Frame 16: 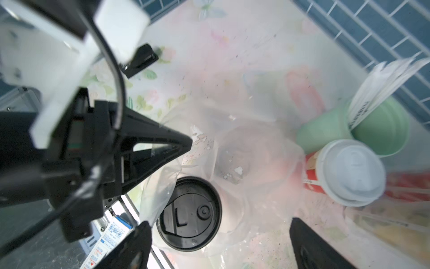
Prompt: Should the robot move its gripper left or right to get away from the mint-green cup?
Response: Left

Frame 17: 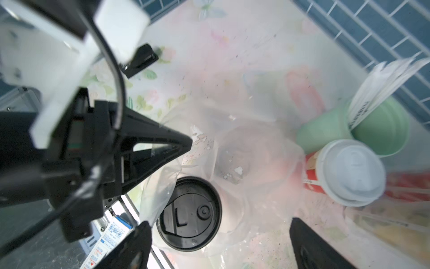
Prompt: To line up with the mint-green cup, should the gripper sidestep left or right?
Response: Right

